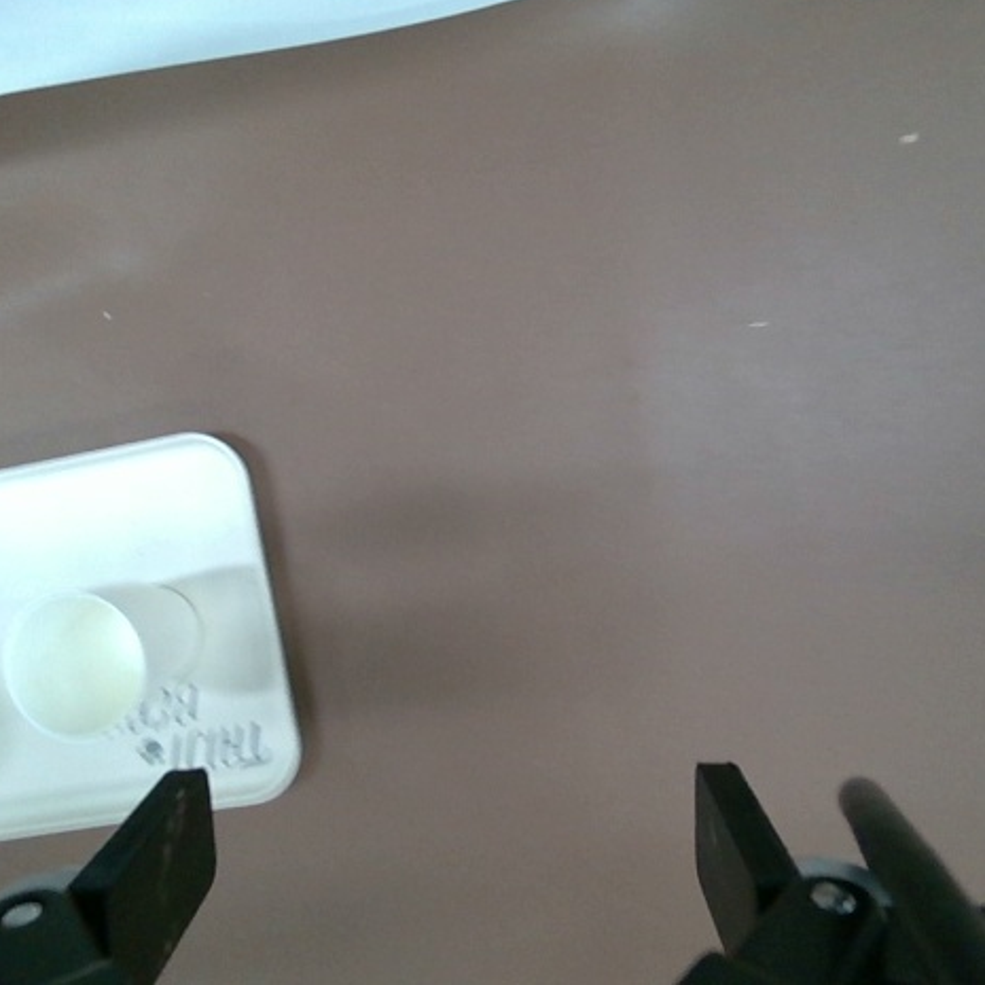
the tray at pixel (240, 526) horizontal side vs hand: left
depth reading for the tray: 481 millimetres
